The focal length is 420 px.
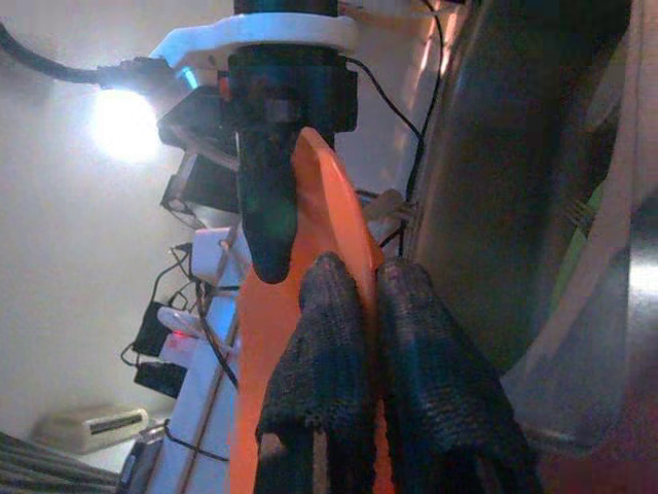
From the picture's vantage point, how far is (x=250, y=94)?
0.175m

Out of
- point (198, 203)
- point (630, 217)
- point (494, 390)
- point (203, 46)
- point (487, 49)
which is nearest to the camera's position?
point (494, 390)

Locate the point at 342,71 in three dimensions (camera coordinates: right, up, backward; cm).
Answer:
(0.5, 7.8, -18.3)

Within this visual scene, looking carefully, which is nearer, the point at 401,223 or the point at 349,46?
the point at 349,46

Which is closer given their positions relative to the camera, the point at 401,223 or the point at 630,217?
the point at 630,217

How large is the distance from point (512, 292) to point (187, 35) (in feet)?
1.452

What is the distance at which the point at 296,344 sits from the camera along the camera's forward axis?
70 mm

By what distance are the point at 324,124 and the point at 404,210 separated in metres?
0.391

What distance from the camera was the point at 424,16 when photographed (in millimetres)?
689

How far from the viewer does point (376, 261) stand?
9.4cm

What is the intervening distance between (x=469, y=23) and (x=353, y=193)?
1.896 feet

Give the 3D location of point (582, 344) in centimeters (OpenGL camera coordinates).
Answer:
(7.5, -2.9, -12.4)

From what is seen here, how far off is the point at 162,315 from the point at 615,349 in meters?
0.572

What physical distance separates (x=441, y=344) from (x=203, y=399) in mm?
535

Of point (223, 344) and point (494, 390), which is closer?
point (494, 390)

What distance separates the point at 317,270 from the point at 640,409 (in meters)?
0.090

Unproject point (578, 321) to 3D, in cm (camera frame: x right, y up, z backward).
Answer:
(7.7, -2.3, -12.9)

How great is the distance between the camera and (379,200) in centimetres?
54.7

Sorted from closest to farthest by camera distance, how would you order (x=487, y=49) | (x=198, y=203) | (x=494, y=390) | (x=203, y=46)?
(x=494, y=390) < (x=203, y=46) < (x=487, y=49) < (x=198, y=203)

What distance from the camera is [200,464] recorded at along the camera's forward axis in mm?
523

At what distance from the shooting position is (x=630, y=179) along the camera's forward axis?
0.422ft

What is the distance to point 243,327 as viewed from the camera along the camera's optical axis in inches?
9.72

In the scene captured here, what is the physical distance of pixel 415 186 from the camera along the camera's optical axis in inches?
24.58
